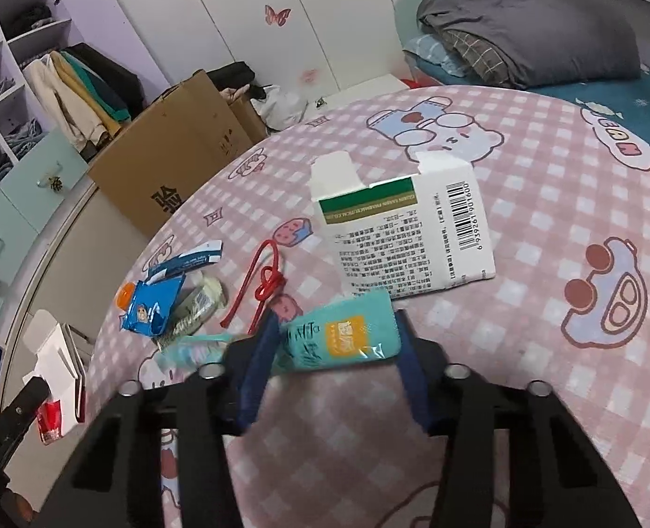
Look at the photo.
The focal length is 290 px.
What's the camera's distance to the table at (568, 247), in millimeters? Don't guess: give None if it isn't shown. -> Around 107mm
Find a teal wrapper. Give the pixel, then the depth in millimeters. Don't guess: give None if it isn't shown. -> (343, 338), 118mm
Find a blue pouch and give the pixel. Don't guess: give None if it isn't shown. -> (154, 307)
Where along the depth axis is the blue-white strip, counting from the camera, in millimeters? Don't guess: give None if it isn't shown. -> Around 221mm
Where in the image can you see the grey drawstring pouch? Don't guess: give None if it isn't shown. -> None
